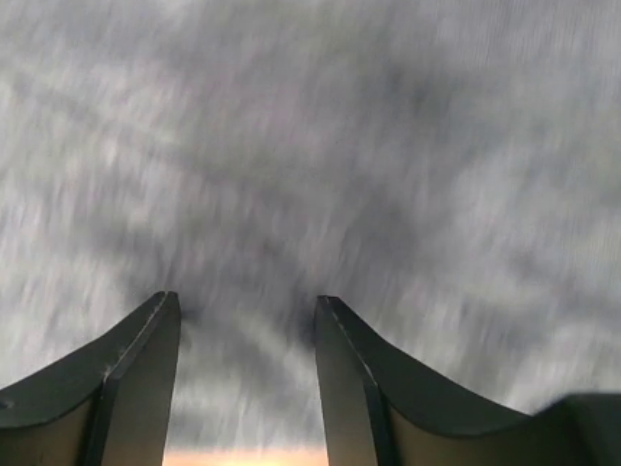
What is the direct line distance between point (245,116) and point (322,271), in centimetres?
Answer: about 4.4 centimetres
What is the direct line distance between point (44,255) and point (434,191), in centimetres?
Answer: about 10.5 centimetres
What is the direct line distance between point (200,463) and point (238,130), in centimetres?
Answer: about 11.2 centimetres
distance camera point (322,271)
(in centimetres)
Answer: about 14.9 centimetres
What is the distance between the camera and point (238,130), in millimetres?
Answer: about 139 millimetres
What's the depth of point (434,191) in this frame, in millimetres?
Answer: about 142 millimetres
